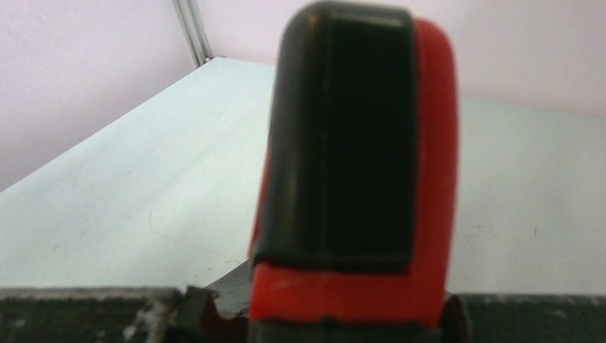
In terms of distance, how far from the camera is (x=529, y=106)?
511 mm

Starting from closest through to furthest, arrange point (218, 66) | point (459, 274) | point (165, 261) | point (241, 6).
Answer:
point (459, 274), point (165, 261), point (241, 6), point (218, 66)

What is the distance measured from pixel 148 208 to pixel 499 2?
20.15 inches

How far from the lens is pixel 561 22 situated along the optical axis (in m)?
0.444

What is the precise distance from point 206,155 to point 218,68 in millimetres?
283

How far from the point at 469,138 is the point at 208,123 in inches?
15.05

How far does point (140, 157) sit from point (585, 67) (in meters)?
0.612

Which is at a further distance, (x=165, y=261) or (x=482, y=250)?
(x=165, y=261)

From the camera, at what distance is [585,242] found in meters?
0.333

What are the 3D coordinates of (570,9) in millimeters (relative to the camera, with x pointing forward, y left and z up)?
(432, -322, 196)

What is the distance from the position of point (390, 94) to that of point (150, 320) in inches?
1.55

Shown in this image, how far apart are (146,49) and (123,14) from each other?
2.76 inches

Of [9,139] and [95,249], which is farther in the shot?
[9,139]

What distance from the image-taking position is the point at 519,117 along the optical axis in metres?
0.495

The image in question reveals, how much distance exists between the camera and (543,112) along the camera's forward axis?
0.497 metres

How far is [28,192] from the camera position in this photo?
0.518 metres

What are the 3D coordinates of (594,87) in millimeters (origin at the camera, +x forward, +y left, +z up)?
(466, -383, 111)

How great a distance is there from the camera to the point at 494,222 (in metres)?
0.366

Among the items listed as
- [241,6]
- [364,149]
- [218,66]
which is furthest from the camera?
[218,66]

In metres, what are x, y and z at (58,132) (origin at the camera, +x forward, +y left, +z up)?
(0.627, 0.395, 0.062)

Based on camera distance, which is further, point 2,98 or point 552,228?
point 2,98

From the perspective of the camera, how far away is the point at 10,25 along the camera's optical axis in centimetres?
54.5

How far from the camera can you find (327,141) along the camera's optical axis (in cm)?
5.0
